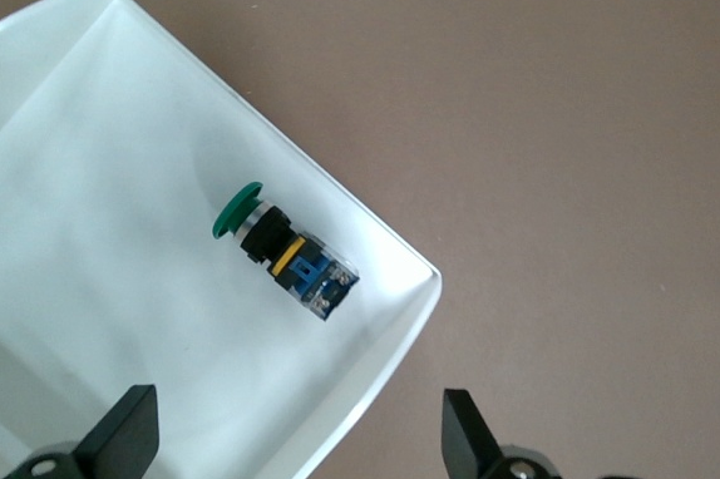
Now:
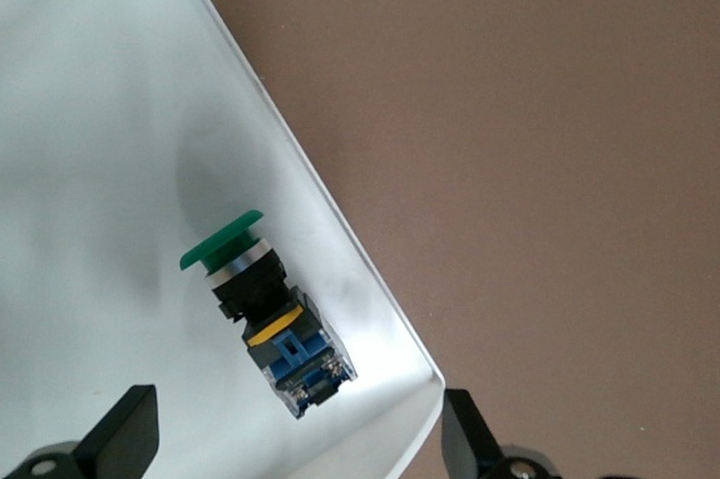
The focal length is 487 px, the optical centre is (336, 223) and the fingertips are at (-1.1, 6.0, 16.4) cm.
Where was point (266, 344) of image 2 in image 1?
[285, 271]
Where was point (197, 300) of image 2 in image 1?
[236, 259]
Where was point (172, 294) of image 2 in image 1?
[218, 260]
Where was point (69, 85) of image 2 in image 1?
[106, 138]
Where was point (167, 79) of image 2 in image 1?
[171, 111]
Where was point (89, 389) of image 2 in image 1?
[181, 346]
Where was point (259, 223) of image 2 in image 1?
[263, 191]
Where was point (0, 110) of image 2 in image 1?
[66, 171]
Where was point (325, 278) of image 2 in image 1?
[323, 219]
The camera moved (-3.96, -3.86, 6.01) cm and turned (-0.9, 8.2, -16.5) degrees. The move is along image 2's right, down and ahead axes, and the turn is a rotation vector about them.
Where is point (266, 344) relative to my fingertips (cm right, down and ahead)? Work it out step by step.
In image 1: (285, 271)
Lens distortion: small
With the camera's turn undone = (285, 271) rotated by (0.9, -8.2, 16.5) degrees = (203, 238)
Shift in y = 238 − 344 = -106 px
Pixels from centre = 238 − 223 = 15 px
Depth = (focal length × move down − pixels from centre × move ahead) ÷ shift = (487 × (-3.86) − 15 × 6.01) ÷ (-106) = (-1879.82 − 90.15) ÷ (-106) = -1969.97 ÷ (-106) = 18.6 cm
Right of the camera = (x − centre x) × depth ÷ focal length = (266 − 336) × 18.6 ÷ 487 = -2.7 cm
Down from the camera = (y − centre y) × depth ÷ focal length = (344 − 223) × 18.6 ÷ 487 = 4.6 cm
Offset = (right, down, depth) − fingertips = (-2.7, 4.6, 18.6) − (-1.1, 6.0, 16.4) = (-1.6, -1.4, 2.2) cm
Would closing now pinch that exact spot? no
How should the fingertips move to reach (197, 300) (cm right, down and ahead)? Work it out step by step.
In image 1: (236, 259)
Lens distortion: small
With the camera's turn undone = (236, 259) rotated by (0.9, -8.2, 16.5) degrees = (156, 211)
Shift in y = 211 − 300 = -89 px
Pixels from centre = 211 − 223 = -12 px
Depth = (focal length × move down − pixels from centre × move ahead) ÷ shift = (487 × (-3.86) − (-12) × 6.01) ÷ (-89) = (-1879.82 − (-72.12)) ÷ (-89) = -1807.7 ÷ (-89) = 20.3 cm
Right of the camera = (x − centre x) × depth ÷ focal length = (197 − 336) × 20.3 ÷ 487 = -5.8 cm
Down from the camera = (y − centre y) × depth ÷ focal length = (300 − 223) × 20.3 ÷ 487 = 3.2 cm
Offset = (right, down, depth) − fingertips = (-5.8, 3.2, 20.3) − (-1.1, 6.0, 16.4) = (-4.7, -2.8, 3.9) cm
Would closing now pinch that exact spot? no
